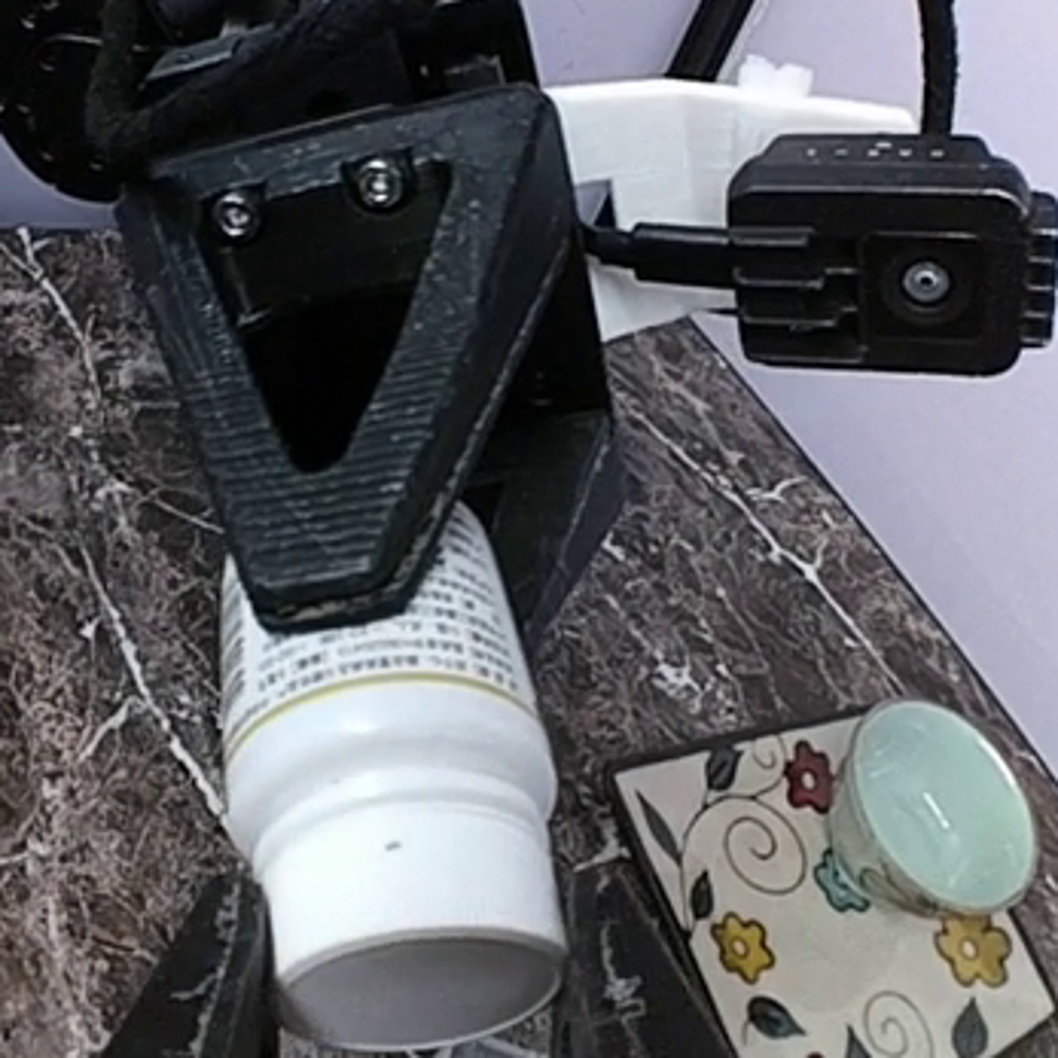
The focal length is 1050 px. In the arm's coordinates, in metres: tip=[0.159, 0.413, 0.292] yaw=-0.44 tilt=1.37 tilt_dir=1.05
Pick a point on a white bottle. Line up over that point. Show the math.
White bottle: pixel (388, 766)
Spot straight below the gripper: (414, 920)
Offset right in the picture ≈ -0.008 m
Offset up in the picture ≈ 0.007 m
Picture right, in the arm's axes = (cos(yaw), sin(yaw)) = (cos(-0.44), sin(-0.44)) = (0.905, -0.426)
Picture up, in the arm's axes = (-sin(yaw), cos(yaw)) = (0.426, 0.905)
Move = offset right × picture right + offset up × picture up = -0.008 × (0.905, -0.426) + 0.007 × (0.426, 0.905) = (-0.004, 0.010) m
New position = tip + move = (0.159, 0.413) + (-0.004, 0.010) = (0.155, 0.423) m
Distance to move = √((-0.004)² + 0.010²) = 0.011 m
Lined up to begin with (within 0.02 m)? 0.011 < 0.02, so yes
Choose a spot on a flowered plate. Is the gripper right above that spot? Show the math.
Flowered plate: pixel (855, 1004)
Spot straight below the gripper: (414, 920)
Offset right in the picture ≈ 0.312 m
Offset up in the picture ≈ 0.093 m, ignoring height (the point only appears below the landing spot because of the viewpoint)
Picture right, in the arm's axes = (cos(yaw), sin(yaw)) = (cos(-0.44), sin(-0.44)) = (0.905, -0.426)
Picture up, in the arm's axes = (-sin(yaw), cos(yaw)) = (0.426, 0.905)
Move = offset right × picture right + offset up × picture up = 0.312 × (0.905, -0.426) + 0.093 × (0.426, 0.905) = (0.322, -0.049) m
New position = tip + move = (0.159, 0.413) + (0.322, -0.049) = (0.481, 0.364) m
Distance to move = √(0.322² + (-0.049)²) = 0.326 m
Lined up (within 0.02 m)? 0.326 ≥ 0.02, so no
